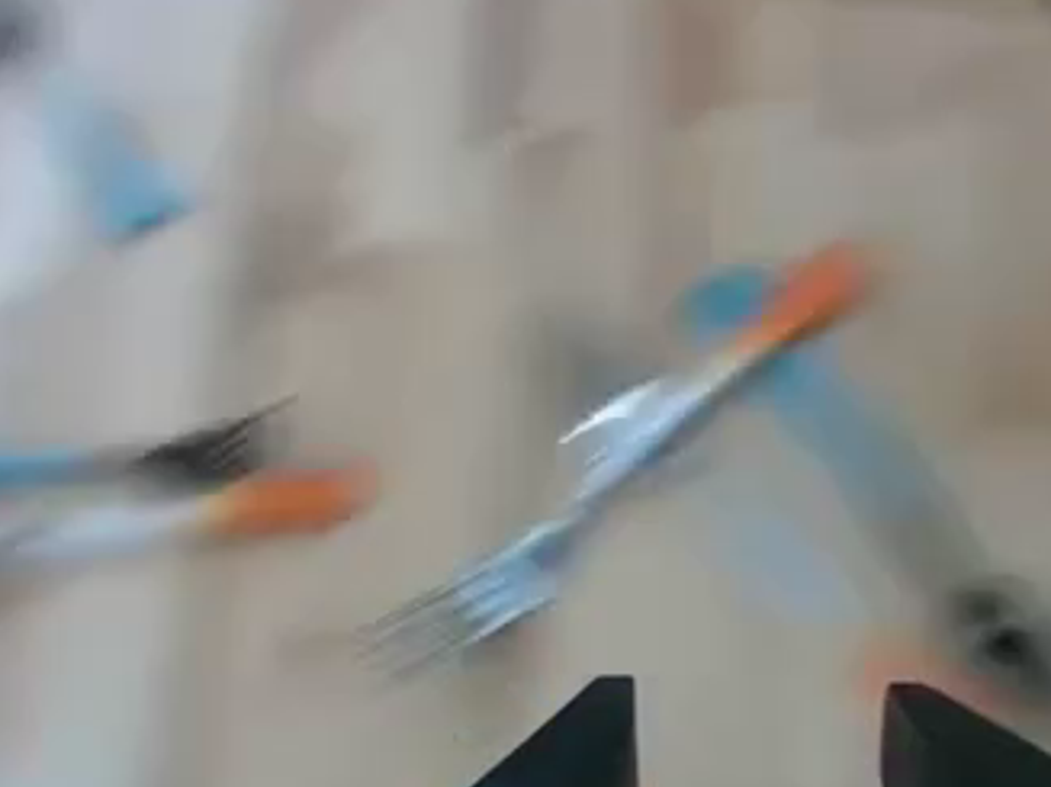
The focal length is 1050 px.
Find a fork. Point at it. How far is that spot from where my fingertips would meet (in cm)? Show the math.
Where the fingertips would meet: pixel (764, 725), depth ≈ 11.0 cm
Fork: pixel (506, 586), depth ≈ 33.5 cm
Ahead = object depth - fingertip depth = 33.5 - 11.0 = 22.5 cm
Right of the fingertips ≈ -6.2 cm
Down from the fingertips ≈ -0.5 cm
Total distance = √(ahead² + right² + down²) = √(22.5² + (-6.2)² + (-0.5)²) = 23.3 cm
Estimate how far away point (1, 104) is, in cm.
46.3
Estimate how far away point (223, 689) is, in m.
0.34
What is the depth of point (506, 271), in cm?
38.3
